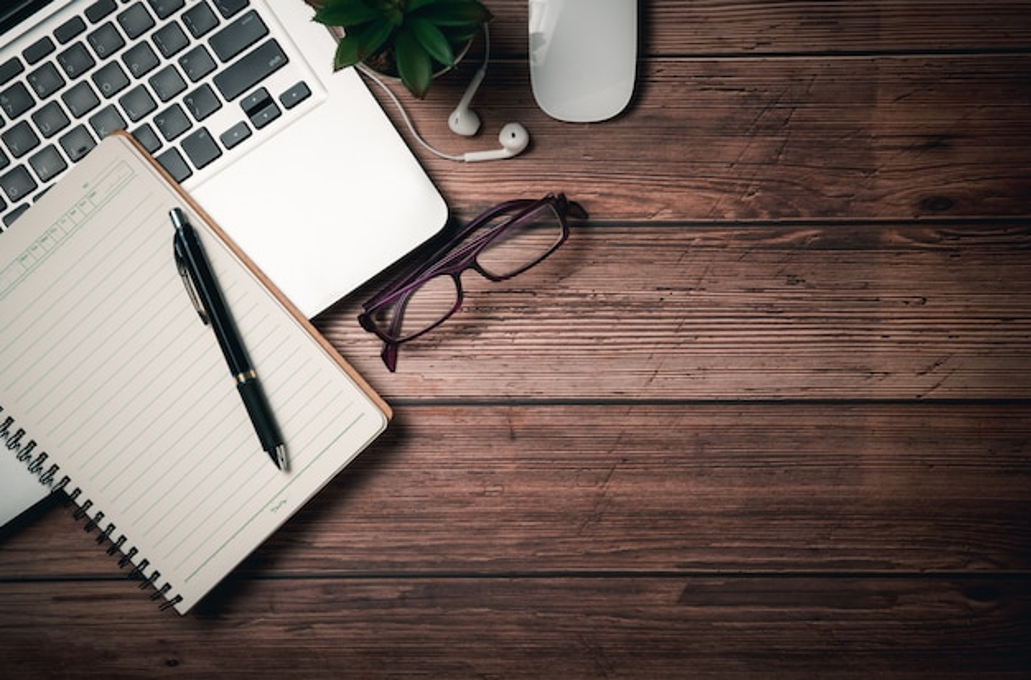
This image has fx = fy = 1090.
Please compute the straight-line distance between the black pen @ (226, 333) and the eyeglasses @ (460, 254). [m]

Approximately 0.125 m.

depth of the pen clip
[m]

Depth: 0.551 m.

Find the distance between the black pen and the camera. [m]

The depth is 0.550 m.

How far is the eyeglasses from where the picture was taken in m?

Roughly 0.568 m from the viewpoint.

